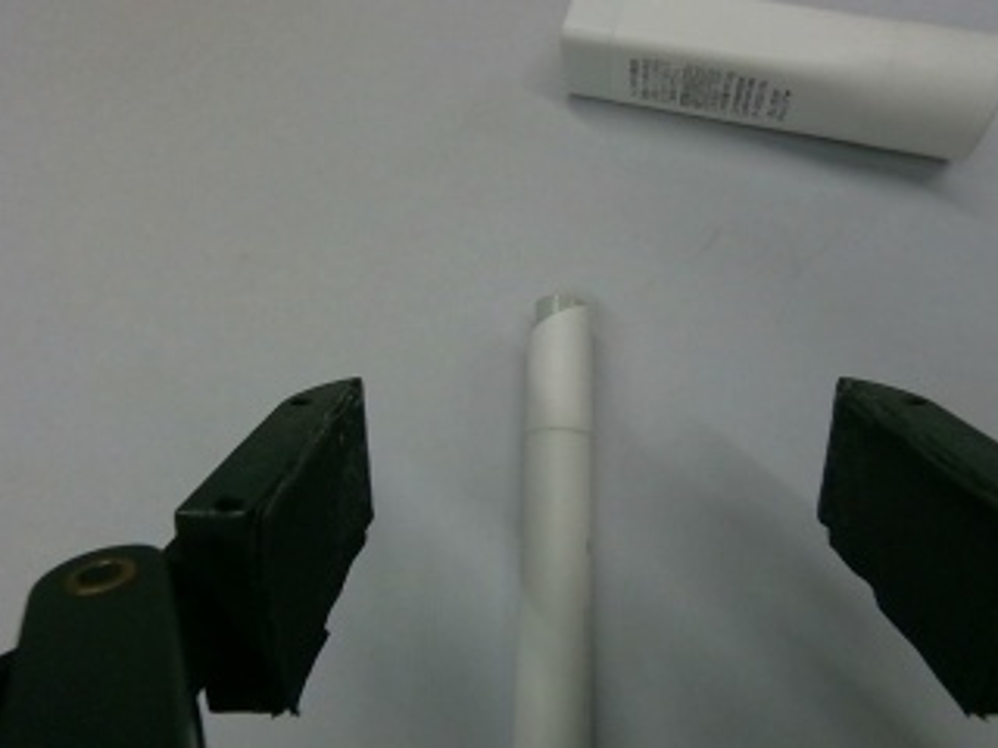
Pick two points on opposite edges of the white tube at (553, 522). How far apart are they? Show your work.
Actual span: about 1.2 cm
Endpoints: (522, 522), (591, 522)
Span in the image = 591 - 522 = 69 px
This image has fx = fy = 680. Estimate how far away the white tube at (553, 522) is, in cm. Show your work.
Depth = focal length * actual span / span in the image = 680 * 1.2 / 69 = 11.8 cm
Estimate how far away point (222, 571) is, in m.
0.06
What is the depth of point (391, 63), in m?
0.17
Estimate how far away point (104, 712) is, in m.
0.05
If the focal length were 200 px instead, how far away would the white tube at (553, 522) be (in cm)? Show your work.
Depth = focal length * actual span / span in the image = 200 * 1.2 / 69 = 3.5 cm
